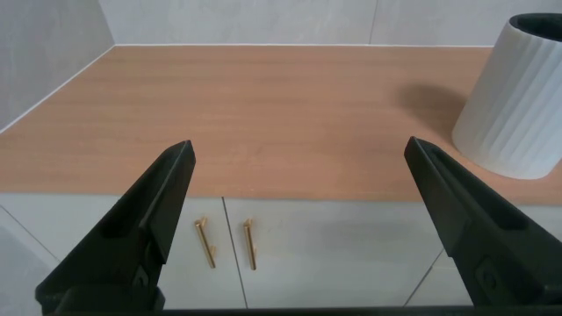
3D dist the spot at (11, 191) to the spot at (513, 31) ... 77.1 cm
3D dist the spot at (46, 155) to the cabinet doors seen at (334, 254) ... 55.7 cm
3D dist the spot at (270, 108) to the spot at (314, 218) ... 25.1 cm
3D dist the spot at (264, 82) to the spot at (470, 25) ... 65.8 cm
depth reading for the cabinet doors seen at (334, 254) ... 57.8 cm
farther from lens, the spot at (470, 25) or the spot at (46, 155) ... the spot at (470, 25)
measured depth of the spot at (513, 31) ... 37.7 cm
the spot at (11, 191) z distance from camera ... 44.3 cm
